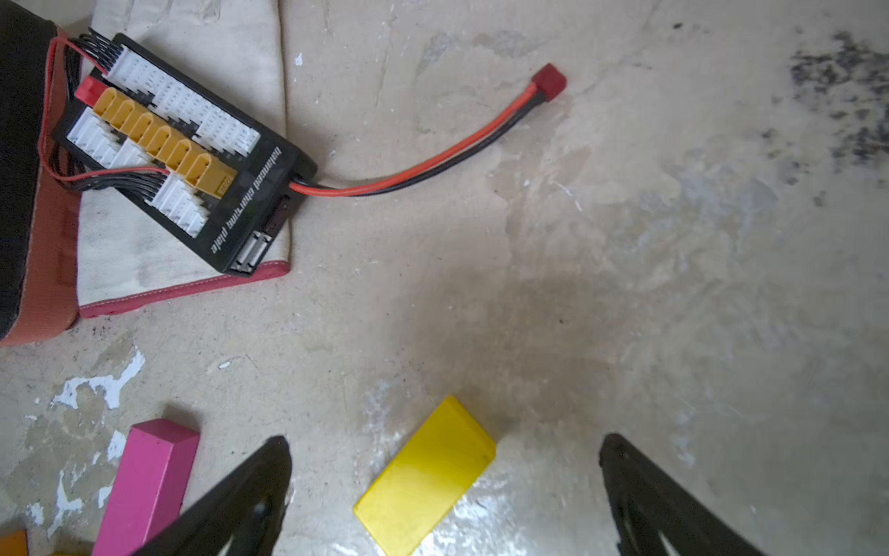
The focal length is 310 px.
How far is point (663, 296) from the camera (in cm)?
13.1
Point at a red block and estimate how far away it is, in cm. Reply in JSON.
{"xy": [162, 445], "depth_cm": 15.2}
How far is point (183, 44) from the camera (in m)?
0.19
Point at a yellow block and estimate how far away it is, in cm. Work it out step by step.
Location: (449, 452)
Edges: (396, 456), (453, 504)
Size in the image = sqrt((453 - 396)^2 + (504 - 456)^2) = 75 px
Physical size ≈ 2.8 cm
Depth = focal length * physical size / size in the image = 310 * 2.8 / 75 = 11.6 cm
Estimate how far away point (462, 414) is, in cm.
13.1
